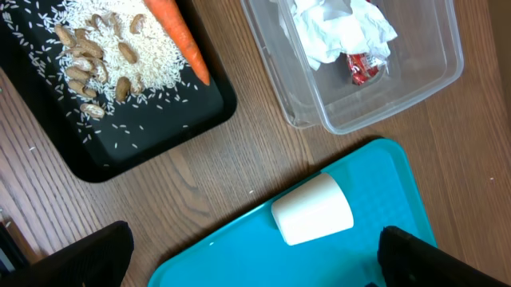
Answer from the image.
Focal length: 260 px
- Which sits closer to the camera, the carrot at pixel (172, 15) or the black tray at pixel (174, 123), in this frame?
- The carrot
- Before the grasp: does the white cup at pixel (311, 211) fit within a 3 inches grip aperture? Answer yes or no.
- No
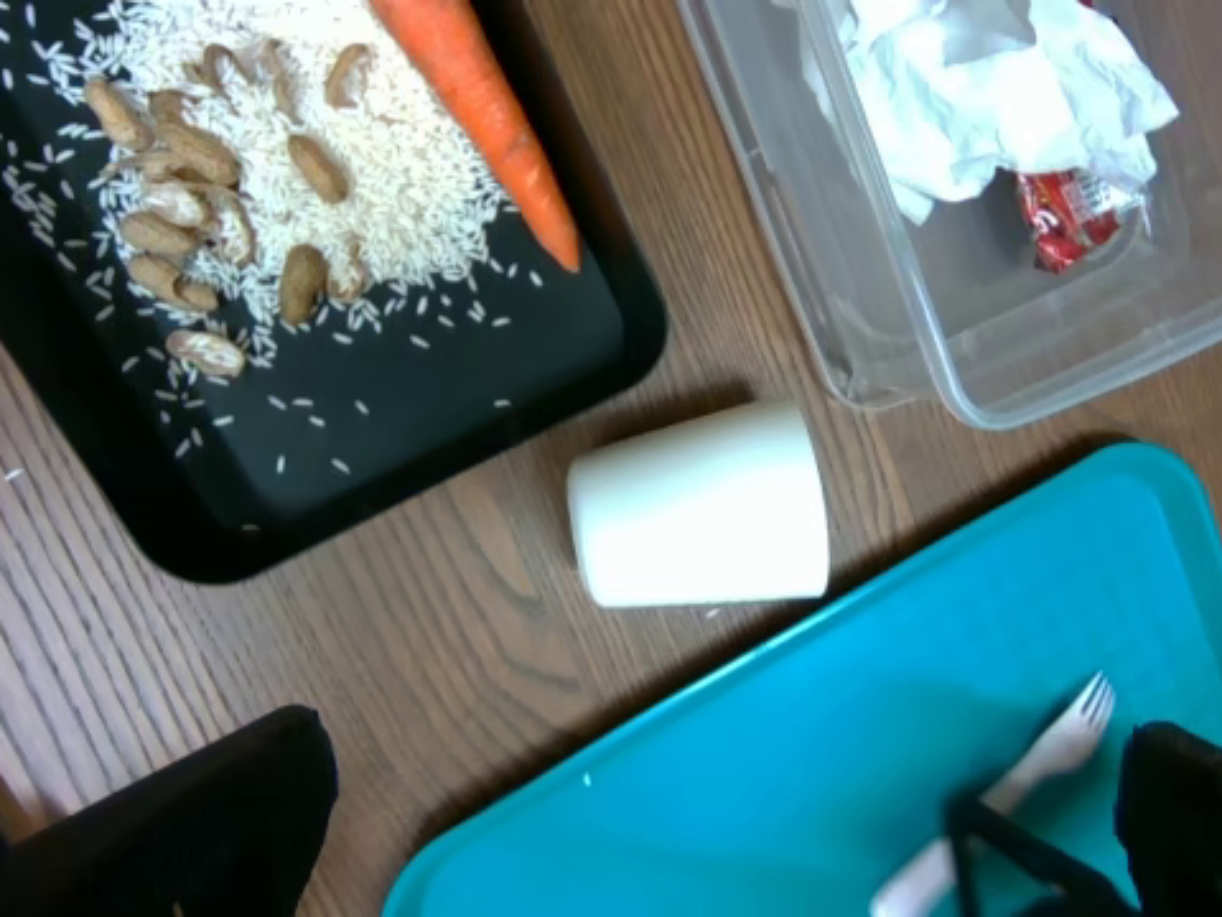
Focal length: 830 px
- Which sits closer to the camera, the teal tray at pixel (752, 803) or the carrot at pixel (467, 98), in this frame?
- The carrot
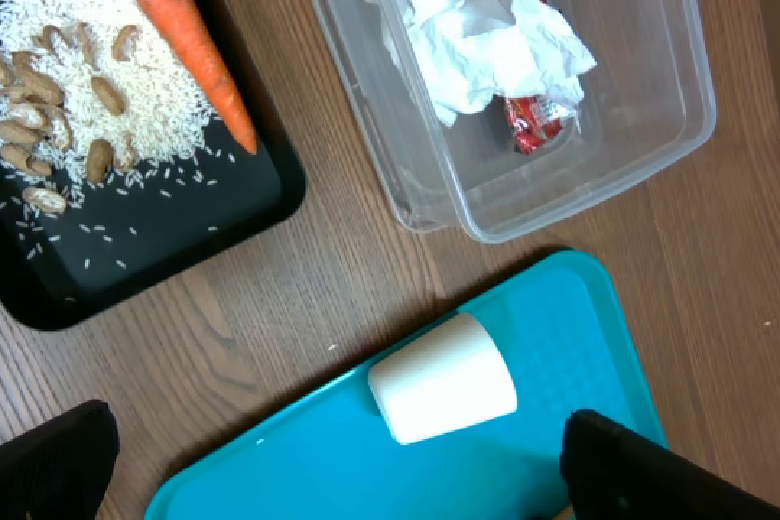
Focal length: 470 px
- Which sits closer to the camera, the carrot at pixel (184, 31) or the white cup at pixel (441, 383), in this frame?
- The carrot
